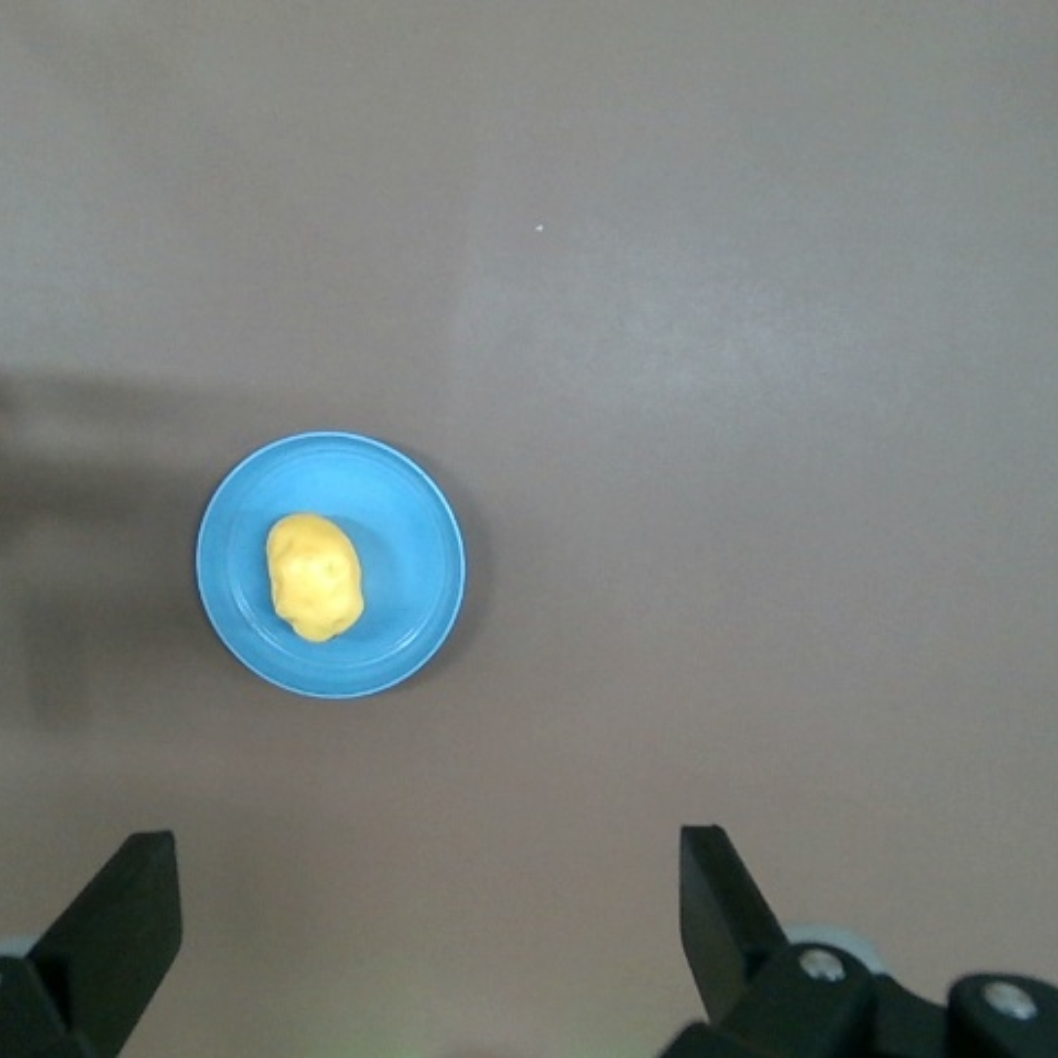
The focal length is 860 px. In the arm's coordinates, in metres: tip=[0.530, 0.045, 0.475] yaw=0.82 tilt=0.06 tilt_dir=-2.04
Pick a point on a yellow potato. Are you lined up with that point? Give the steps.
Yellow potato: pixel (316, 576)
Where the gripper would land: (503, 527)
Error right in the picture ≈ -0.128 m
Error up in the picture ≈ -0.027 m
Picture right, in the arm's axes = (cos(yaw), sin(yaw)) = (cos(0.82), sin(0.82)) = (0.682, 0.731)
Picture up, in the arm's axes = (-sin(yaw), cos(yaw)) = (-0.731, 0.682)
Move = error right · picture right + error up · picture up = -0.128 · (0.682, 0.731) + (-0.027) · (-0.731, 0.682) = (-0.068, -0.112) m
New position = tip + move = (0.530, 0.045) + (-0.068, -0.112) = (0.462, -0.067) m
Length of the move = √((-0.068)² + (-0.112)²) = 0.131 m
Lined up (within 0.02 m)? 0.131 ≥ 0.02, so no
